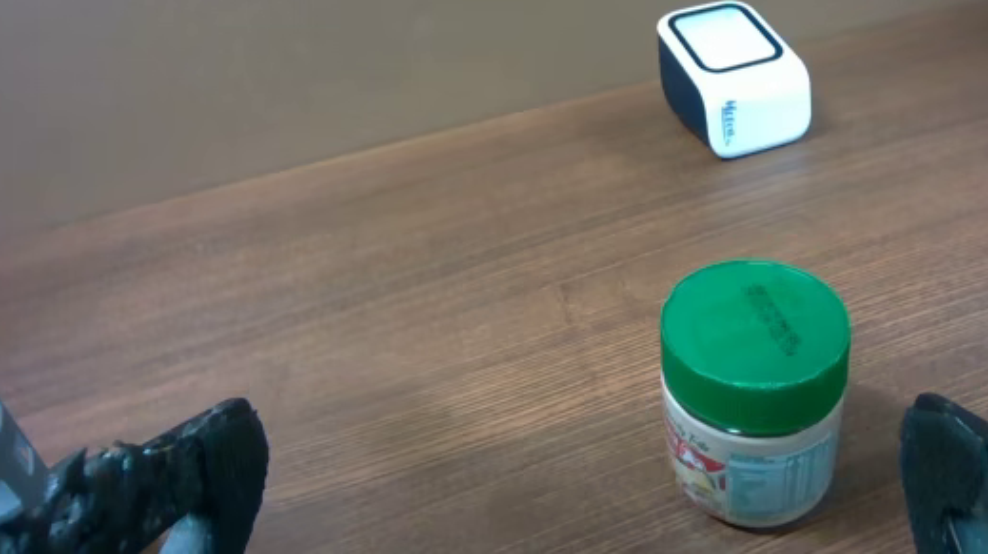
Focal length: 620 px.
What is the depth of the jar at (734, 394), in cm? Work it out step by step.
Real size ~ 5.9 cm
Edges: (663, 394), (842, 394)
Apparent size = 842 - 663 = 179 px
Distance from the camera = focal length * real size / apparent size = 620 * 5.9 / 179 = 20.4 cm
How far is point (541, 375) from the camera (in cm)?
31.9
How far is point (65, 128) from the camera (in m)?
0.512
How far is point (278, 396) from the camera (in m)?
0.332
